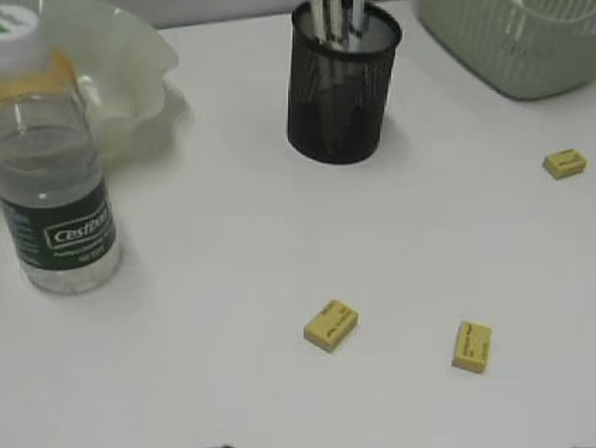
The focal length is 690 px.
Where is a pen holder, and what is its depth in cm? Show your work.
Position in the image: (338, 84)
Edges: (289, 81), (388, 86)
Size in the image = √((388 - 289)² + (86 - 81)²) = 99 px
Real size ≈ 7.5 cm
Depth = focal length · real size / size in the image = 690 · 7.5 / 99 = 52.3 cm
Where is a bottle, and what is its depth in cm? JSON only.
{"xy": [43, 167], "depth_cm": 36.4}
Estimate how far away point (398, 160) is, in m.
0.57
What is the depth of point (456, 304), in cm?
47.9
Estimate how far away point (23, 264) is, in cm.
42.1
